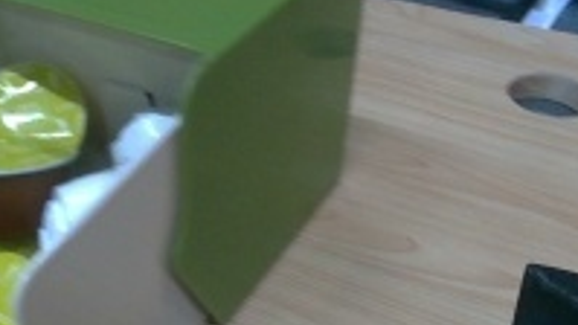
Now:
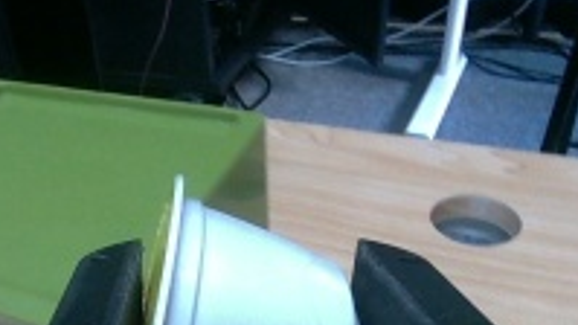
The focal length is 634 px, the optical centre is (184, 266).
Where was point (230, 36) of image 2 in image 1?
out of view
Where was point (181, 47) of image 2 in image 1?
out of view
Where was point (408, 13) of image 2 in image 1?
out of view
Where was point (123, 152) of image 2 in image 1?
out of view
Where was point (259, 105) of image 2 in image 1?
hidden
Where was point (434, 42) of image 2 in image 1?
out of view
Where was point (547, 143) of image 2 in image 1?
out of view
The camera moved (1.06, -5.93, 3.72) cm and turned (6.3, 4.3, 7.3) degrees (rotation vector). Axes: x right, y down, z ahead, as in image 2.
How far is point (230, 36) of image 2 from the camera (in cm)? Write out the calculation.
Match in image 1: out of view, so can't triangulate
Depth ~ 185.0 cm
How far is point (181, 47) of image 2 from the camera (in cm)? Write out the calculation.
Match in image 1: out of view, so can't triangulate
Depth ~ 157.3 cm
